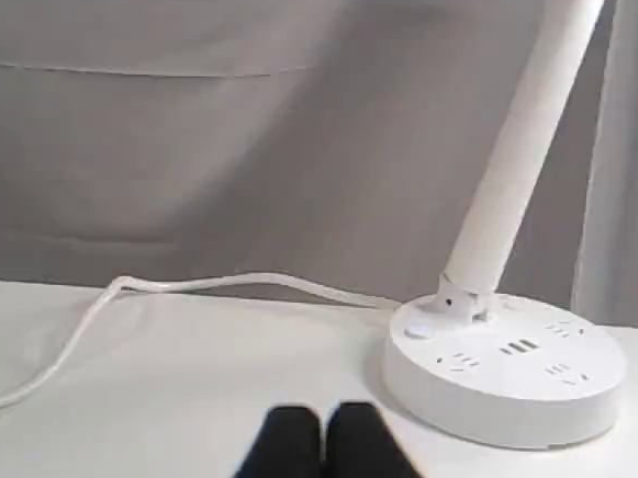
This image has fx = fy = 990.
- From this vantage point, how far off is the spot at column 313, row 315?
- 68.7 cm
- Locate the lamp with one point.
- column 504, row 370
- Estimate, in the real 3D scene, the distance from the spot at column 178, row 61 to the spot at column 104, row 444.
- 99.6 cm
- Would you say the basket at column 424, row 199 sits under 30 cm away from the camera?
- I can't spot any basket.
